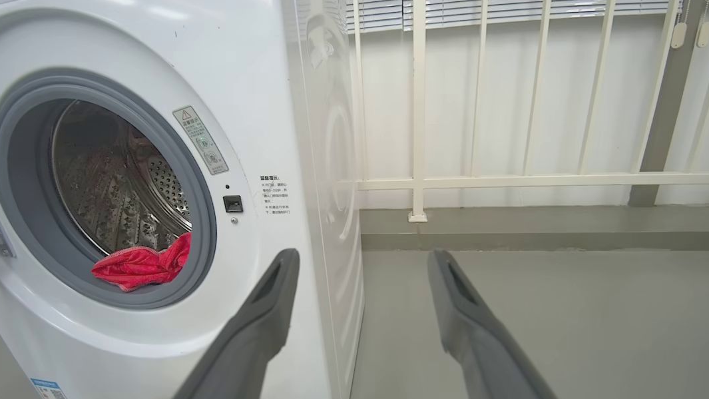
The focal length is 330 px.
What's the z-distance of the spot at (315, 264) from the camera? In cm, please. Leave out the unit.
40.2
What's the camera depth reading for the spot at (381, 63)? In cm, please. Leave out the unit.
108.5
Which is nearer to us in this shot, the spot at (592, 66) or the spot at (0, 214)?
spot at (0, 214)
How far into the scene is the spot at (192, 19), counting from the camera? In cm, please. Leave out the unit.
31.0
